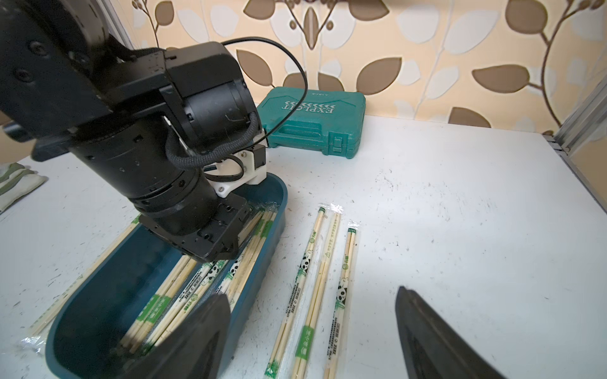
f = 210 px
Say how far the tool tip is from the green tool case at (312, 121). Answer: 15.5 inches
